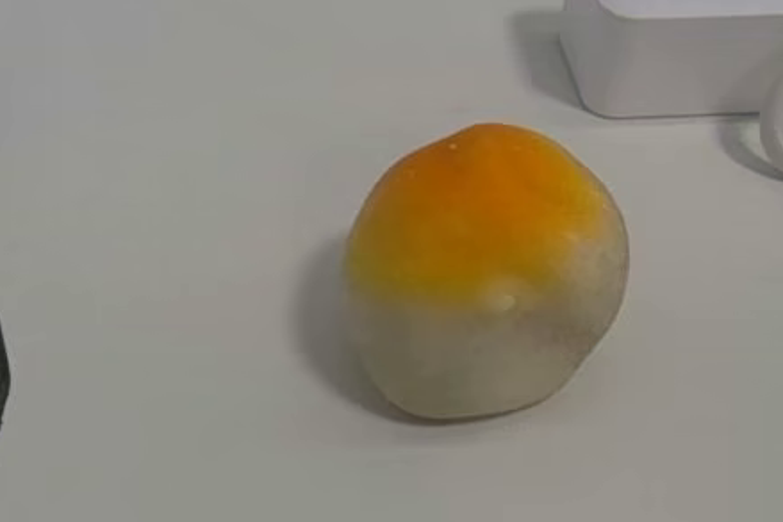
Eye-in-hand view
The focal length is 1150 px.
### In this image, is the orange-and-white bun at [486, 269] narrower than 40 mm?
no

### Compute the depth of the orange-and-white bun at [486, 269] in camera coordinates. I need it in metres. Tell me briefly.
Relative to the camera, the orange-and-white bun at [486, 269] sits at a depth of 0.212 m.

